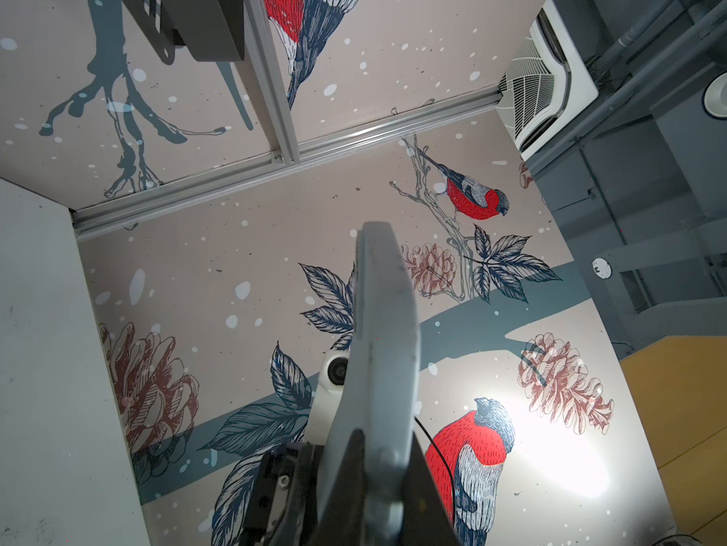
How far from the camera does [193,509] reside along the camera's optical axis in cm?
58.3

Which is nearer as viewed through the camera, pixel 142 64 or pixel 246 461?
pixel 142 64

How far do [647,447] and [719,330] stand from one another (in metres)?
1.295

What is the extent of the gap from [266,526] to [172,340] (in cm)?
51.6

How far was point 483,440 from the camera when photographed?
617 millimetres

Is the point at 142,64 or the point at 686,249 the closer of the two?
the point at 142,64

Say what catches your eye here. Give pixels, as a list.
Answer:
- grey phone case (385, 330)

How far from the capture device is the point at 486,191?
2.313 feet

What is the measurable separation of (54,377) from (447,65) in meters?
0.827

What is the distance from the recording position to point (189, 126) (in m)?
0.536

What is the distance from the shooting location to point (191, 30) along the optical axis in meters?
0.226

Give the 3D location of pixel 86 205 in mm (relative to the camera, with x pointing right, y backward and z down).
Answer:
(-530, -619, -123)

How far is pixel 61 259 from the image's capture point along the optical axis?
1.740 ft

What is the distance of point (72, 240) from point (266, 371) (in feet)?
1.313

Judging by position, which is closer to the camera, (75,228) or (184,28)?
(184,28)

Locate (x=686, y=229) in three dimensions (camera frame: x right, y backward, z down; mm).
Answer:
(1747, -1548, -223)

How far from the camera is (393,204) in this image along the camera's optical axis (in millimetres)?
691

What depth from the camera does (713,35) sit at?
3.903ft
